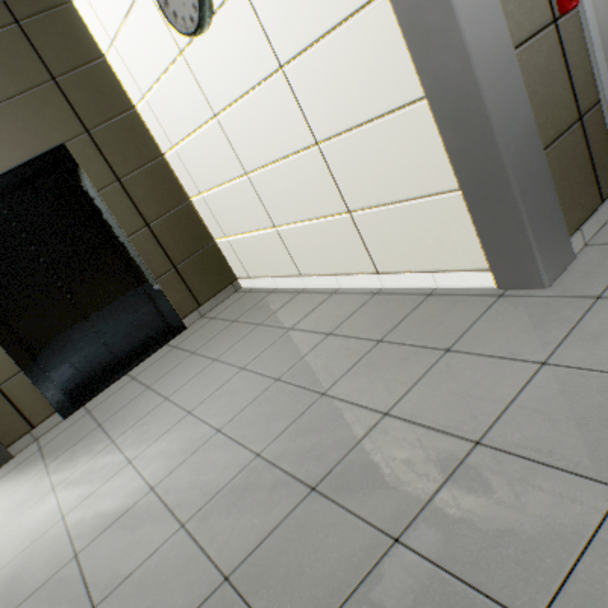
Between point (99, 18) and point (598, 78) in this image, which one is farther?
point (99, 18)

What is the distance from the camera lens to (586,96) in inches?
109

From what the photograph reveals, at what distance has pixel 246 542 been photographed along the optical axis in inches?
77.8

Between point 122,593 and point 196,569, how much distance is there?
39 centimetres

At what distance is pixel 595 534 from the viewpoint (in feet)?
4.57

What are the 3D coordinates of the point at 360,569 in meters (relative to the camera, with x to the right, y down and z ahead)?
(0.19, 0.91, 1.62)

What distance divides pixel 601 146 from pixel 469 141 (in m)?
0.98

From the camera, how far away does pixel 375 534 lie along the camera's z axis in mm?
1724

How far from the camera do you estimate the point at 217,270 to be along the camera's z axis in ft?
17.5

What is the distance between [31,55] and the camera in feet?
14.1

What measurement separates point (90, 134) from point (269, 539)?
4.14 metres

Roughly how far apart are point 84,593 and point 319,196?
2796 millimetres

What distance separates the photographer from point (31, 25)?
4.29 meters

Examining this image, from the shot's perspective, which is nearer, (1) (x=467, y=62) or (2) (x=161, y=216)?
(1) (x=467, y=62)

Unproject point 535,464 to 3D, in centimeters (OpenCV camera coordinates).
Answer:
(79, 56, 169)

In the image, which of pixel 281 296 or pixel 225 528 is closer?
pixel 225 528

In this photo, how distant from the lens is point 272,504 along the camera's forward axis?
2.11m

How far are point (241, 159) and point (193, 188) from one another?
1.14 m

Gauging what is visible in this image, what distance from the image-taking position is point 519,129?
2.40 metres

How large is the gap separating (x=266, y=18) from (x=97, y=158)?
2.44m

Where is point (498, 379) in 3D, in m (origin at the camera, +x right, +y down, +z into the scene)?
(0.84, 0.34, 2.16)

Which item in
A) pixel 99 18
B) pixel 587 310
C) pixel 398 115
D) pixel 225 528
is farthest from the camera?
pixel 99 18

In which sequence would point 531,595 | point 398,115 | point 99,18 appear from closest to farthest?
point 531,595
point 398,115
point 99,18
